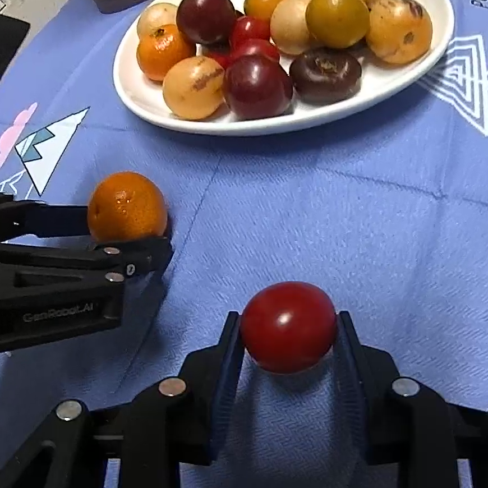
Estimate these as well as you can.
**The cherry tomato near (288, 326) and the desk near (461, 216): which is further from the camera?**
The desk

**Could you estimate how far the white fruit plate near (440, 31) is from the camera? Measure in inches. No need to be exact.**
About 7 in

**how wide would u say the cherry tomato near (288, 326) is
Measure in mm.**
About 32 mm

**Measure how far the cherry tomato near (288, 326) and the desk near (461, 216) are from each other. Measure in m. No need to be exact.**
About 0.12 m

